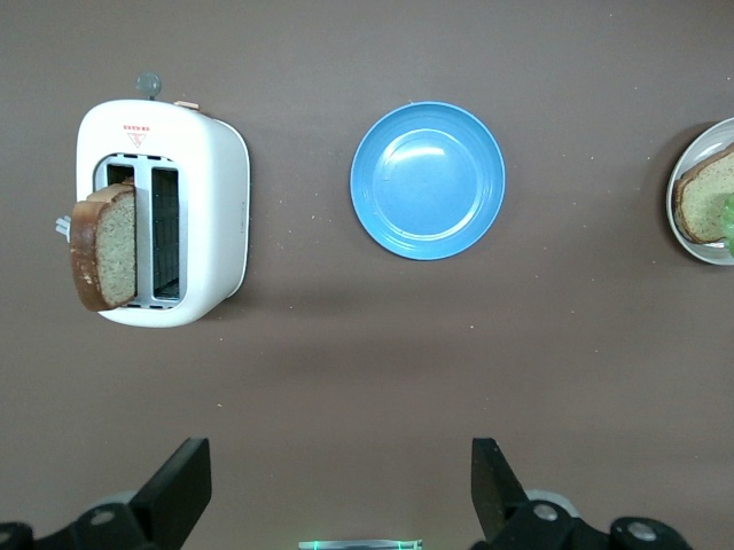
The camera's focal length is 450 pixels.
[request] Along the camera's axes (x right, y down, z forward), how many cm is the top bread slice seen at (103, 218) from the gripper's fingertips in x, in y, and in z? Make each value positive if it lies on that axis's positive side of the fingertips.
[reply] (-21.3, -11.4, 20.4)
[request] the fingertips are the origin. camera axes are x right, y down, z forward. where is the toaster, in cm?
[reply] (-16.3, -17.6, 25.5)
